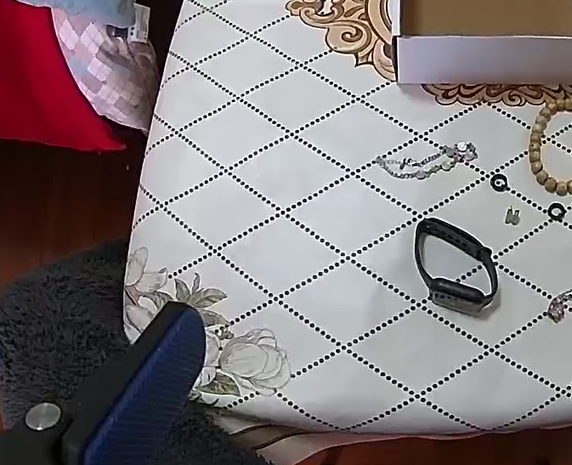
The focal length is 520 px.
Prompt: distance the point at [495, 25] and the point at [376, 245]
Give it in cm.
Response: 22.6 cm

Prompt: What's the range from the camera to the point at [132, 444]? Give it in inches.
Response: 3.5 in

